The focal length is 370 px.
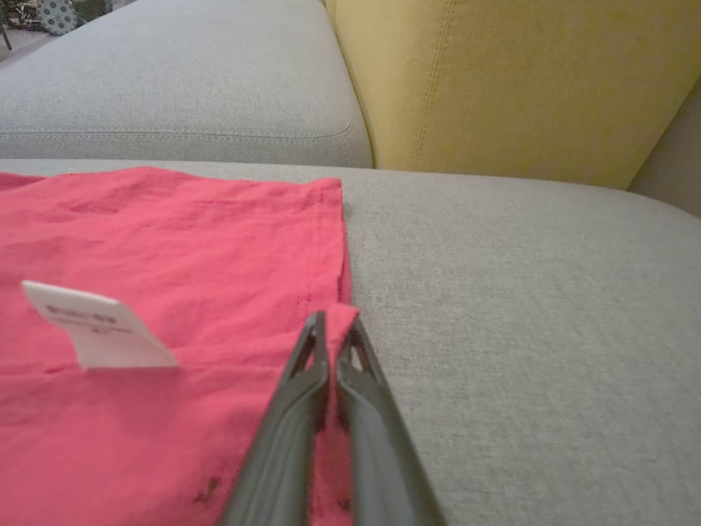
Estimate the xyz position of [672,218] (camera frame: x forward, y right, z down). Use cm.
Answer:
(32.9, 27.5, -3.8)

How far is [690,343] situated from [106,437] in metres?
0.262

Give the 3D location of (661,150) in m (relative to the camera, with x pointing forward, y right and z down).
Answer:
(0.454, 0.362, -0.130)

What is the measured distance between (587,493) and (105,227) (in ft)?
0.802

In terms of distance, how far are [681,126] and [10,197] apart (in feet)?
2.033

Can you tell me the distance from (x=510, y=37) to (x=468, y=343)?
31.6 centimetres

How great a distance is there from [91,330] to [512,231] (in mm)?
238

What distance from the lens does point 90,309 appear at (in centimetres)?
10.4

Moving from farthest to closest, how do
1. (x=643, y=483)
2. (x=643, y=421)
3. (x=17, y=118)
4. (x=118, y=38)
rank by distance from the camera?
(x=118, y=38) → (x=17, y=118) → (x=643, y=421) → (x=643, y=483)

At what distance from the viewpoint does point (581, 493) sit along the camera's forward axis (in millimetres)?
124

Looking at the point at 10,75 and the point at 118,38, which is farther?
the point at 118,38

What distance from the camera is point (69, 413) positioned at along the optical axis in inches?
4.37

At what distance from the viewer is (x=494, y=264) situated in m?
0.217

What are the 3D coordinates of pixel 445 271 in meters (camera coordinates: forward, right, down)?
(0.207, 0.052, 0.005)

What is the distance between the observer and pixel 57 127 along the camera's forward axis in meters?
0.410

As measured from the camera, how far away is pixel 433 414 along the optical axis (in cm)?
13.9

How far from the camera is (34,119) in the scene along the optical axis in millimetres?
410

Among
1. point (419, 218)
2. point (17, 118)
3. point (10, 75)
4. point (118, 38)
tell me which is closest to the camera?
point (419, 218)

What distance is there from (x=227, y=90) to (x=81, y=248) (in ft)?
1.186

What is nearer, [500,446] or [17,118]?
[500,446]

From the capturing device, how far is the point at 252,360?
0.133m

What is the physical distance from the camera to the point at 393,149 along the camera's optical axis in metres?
0.470

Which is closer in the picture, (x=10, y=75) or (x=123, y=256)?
(x=123, y=256)
